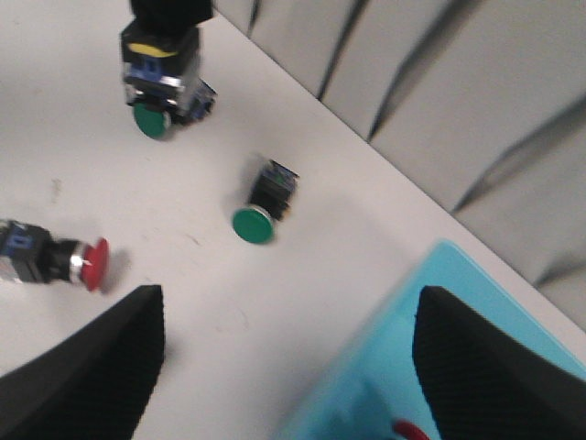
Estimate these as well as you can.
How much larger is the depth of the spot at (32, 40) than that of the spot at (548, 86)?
About 2.9 in.
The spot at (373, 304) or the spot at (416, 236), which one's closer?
The spot at (373, 304) sits closer.
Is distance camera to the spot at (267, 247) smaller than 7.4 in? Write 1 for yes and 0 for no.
0
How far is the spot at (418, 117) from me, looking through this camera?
That's 18.8 in.
